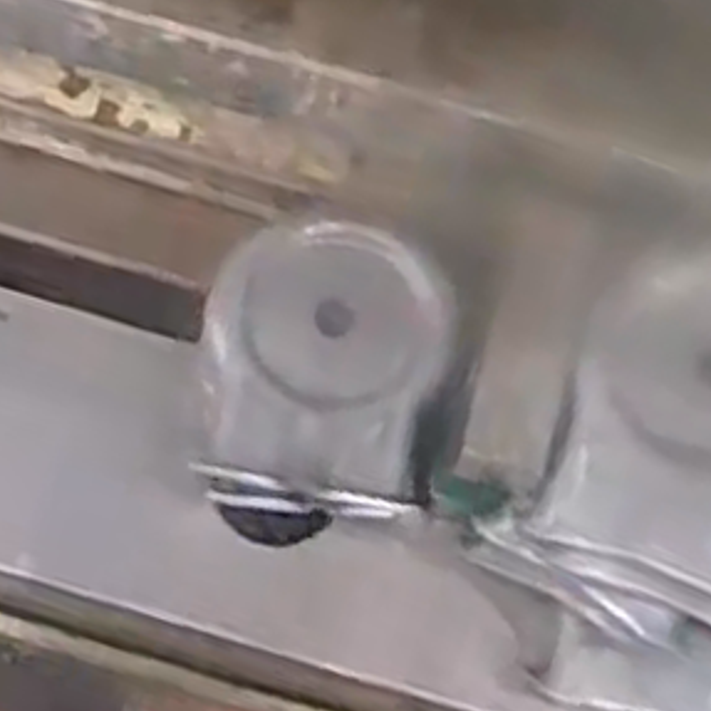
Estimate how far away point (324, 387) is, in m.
0.620
